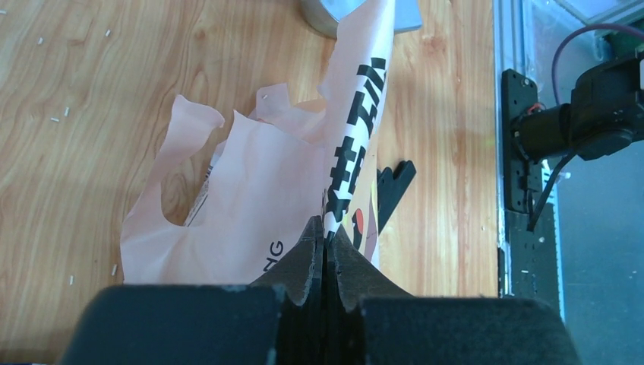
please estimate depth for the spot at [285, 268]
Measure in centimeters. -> 8.9cm.
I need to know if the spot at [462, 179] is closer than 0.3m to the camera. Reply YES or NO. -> NO.
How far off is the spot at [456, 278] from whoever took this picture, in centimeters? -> 35.7cm.
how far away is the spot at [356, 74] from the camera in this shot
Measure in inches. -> 4.4in.
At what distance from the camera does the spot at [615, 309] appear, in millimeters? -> 499mm.
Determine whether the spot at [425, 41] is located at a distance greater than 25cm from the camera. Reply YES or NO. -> YES.
